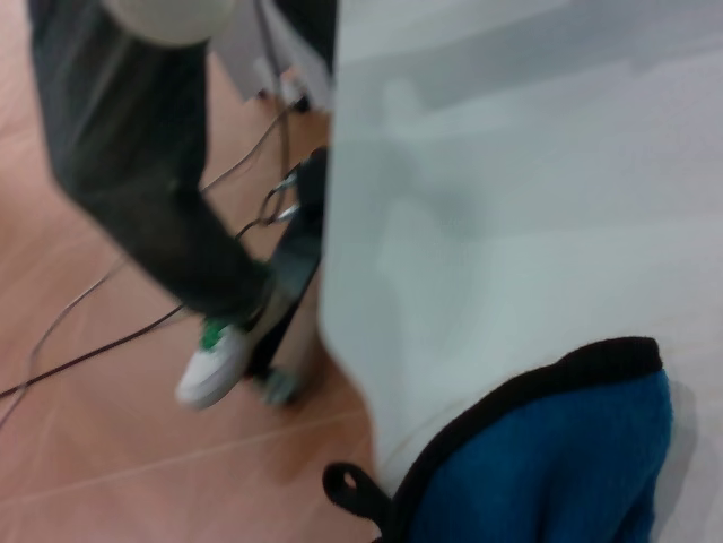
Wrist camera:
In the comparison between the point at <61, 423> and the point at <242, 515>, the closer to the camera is the point at <242, 515>.
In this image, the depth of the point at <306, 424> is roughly 113.5 centimeters.
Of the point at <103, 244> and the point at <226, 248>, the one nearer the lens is the point at <226, 248>.
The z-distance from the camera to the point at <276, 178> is 151.6 centimeters.
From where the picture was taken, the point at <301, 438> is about 112.4 centimeters away.
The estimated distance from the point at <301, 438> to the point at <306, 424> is 2.4 centimeters.
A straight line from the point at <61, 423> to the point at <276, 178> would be 65.9 centimeters long.
